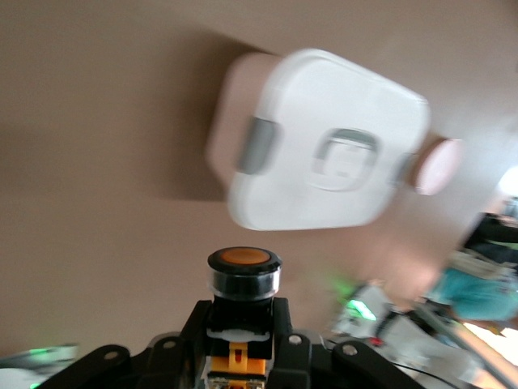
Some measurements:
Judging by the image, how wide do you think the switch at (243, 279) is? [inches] Just about 1.3 inches.
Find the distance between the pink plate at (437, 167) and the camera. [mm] 936 millimetres from the camera.
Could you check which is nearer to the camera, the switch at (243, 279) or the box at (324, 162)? The switch, I think.
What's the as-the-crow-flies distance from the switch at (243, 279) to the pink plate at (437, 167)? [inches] I'd say 38.3 inches.
